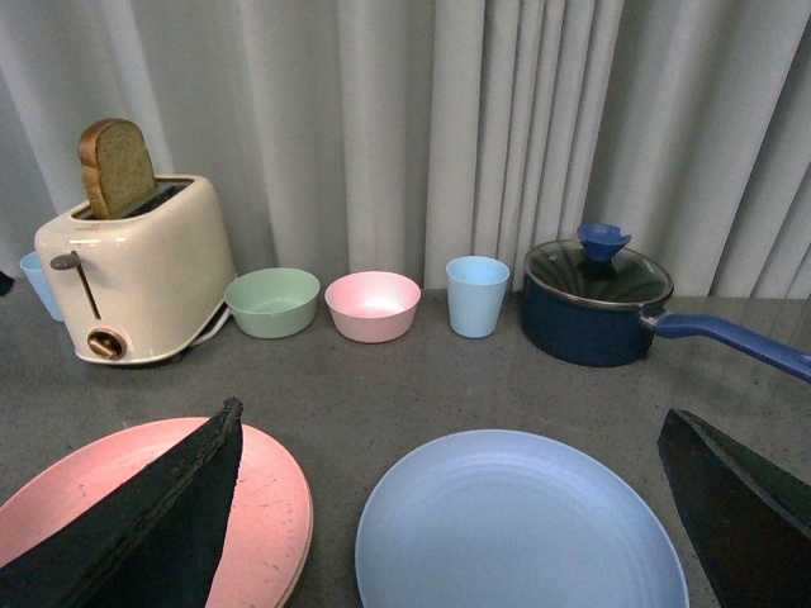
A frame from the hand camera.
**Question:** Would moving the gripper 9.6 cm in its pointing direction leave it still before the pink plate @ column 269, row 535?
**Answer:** yes

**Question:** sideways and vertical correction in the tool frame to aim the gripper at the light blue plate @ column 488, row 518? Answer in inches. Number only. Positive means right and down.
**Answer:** [2.2, 10.6]

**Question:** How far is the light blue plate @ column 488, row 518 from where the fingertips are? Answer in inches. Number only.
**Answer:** 13.1

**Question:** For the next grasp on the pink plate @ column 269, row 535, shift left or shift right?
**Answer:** left

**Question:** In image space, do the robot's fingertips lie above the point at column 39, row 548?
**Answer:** yes

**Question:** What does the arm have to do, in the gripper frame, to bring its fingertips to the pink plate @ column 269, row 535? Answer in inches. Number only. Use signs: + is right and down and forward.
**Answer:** [-4.3, 10.3, 6.4]

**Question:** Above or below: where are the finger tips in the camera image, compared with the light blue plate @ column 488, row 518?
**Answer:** above

